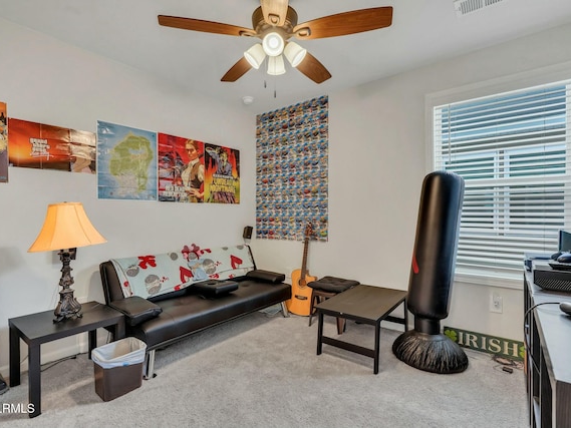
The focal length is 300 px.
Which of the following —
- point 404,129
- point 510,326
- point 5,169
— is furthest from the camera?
point 404,129

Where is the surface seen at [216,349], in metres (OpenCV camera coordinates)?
(-0.63, 1.22, 2.70)

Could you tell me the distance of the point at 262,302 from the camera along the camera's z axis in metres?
3.16

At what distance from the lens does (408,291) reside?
8.23ft

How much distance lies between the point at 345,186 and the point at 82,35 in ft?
9.43

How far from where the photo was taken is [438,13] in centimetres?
222

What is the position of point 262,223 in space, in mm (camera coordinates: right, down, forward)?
(-338, 130, 4327)

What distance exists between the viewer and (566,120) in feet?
8.06

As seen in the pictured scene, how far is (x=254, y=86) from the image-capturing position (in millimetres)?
3429

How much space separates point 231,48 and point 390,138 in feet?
6.02

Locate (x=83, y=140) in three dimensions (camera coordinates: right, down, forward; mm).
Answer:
(-1802, -654, 2628)

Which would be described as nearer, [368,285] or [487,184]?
[487,184]

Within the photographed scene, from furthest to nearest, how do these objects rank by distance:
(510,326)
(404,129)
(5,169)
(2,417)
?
(404,129)
(510,326)
(5,169)
(2,417)

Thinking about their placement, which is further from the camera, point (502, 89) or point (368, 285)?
point (368, 285)

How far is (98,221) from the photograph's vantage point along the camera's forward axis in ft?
9.00

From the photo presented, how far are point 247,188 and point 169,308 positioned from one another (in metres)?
2.11

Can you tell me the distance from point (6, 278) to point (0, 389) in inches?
30.0

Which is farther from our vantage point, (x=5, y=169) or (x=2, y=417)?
(x=5, y=169)

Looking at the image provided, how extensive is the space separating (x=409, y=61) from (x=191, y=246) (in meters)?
3.01

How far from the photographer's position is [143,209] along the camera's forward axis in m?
3.07

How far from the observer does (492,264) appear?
9.08 ft

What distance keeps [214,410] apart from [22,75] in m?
2.85

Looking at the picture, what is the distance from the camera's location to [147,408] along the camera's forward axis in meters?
1.86
